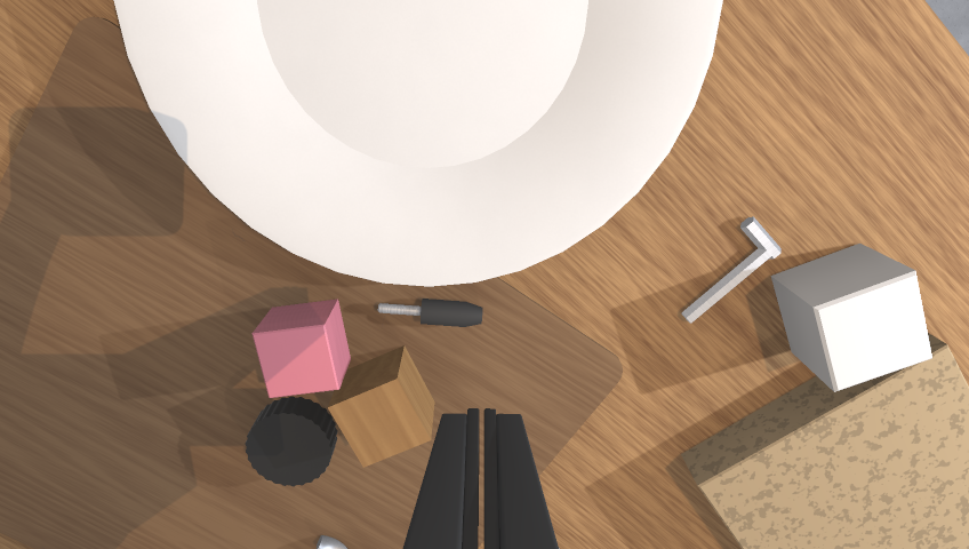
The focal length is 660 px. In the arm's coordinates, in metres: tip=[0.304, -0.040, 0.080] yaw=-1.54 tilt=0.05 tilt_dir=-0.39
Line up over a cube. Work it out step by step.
Cube: pixel (383, 407)
Spot straight below the gripper: (474, 213)
Offset right in the picture ~ -0.036 m
Offset up in the picture ~ -0.075 m
Picture right, in the arm's axes = (cos(yaw), sin(yaw)) = (cos(-1.54), sin(-1.54)) = (0.031, -1.000)
Picture up, in the arm's axes = (-sin(yaw), cos(yaw)) = (1.000, 0.031)
Move = offset right * picture right + offset up * picture up = -0.036 * (0.031, -1.000) + (-0.075) * (1.000, 0.031) = (-0.076, 0.034) m
Goal = tip + move = (0.304, -0.040) + (-0.076, 0.034) = (0.228, -0.006) m
Length of the move = sqrt((-0.076)**2 + 0.034**2) = 0.083 m
Lined up before moving (within 0.02 m)? 0.083 >= 0.02, so no
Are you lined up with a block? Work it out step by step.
Block: pixel (302, 348)
Spot straight below the gripper: (474, 213)
Offset right in the picture ~ -0.067 m
Offset up in the picture ~ -0.050 m
Picture right, in the arm's axes = (cos(yaw), sin(yaw)) = (cos(-1.54), sin(-1.54)) = (0.031, -1.000)
Picture up, in the arm's axes = (-sin(yaw), cos(yaw)) = (1.000, 0.031)
Move = offset right * picture right + offset up * picture up = -0.067 * (0.031, -1.000) + (-0.050) * (1.000, 0.031) = (-0.052, 0.065) m
Goal = tip + move = (0.304, -0.040) + (-0.052, 0.065) = (0.252, 0.025) m
Length of the move = sqrt((-0.052)**2 + 0.065**2) = 0.083 m
Lined up (within 0.02 m)? 0.083 >= 0.02, so no
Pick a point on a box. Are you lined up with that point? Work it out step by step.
Box: pixel (848, 464)
Spot straight below the gripper: (474, 213)
Offset right in the picture ~ 0.163 m
Offset up in the picture ~ -0.107 m
Picture right, in the arm's axes = (cos(yaw), sin(yaw)) = (cos(-1.54), sin(-1.54)) = (0.031, -1.000)
Picture up, in the arm's axes = (-sin(yaw), cos(yaw)) = (1.000, 0.031)
Move = offset right * picture right + offset up * picture up = 0.163 * (0.031, -1.000) + (-0.107) * (1.000, 0.031) = (-0.102, -0.166) m
Goal = tip + move = (0.304, -0.040) + (-0.102, -0.166) = (0.202, -0.206) m
Length of the move = sqrt((-0.102)**2 + (-0.166)**2) = 0.195 m
Lined up (within 0.02 m)? 0.195 >= 0.02, so no
